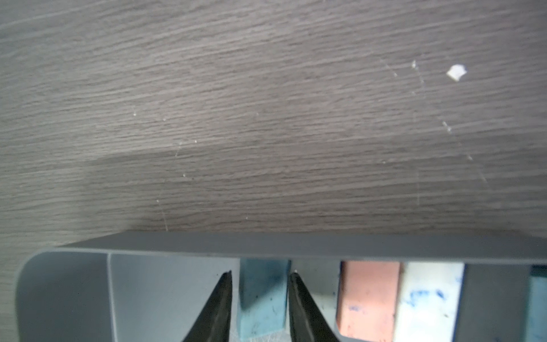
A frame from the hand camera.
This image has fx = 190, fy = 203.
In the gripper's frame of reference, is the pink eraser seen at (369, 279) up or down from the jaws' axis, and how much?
up 0.3 centimetres
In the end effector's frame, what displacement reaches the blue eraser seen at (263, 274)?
left 0.2 centimetres, up 0.6 centimetres, back 0.1 centimetres
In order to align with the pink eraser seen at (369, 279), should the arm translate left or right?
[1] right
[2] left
[1] right
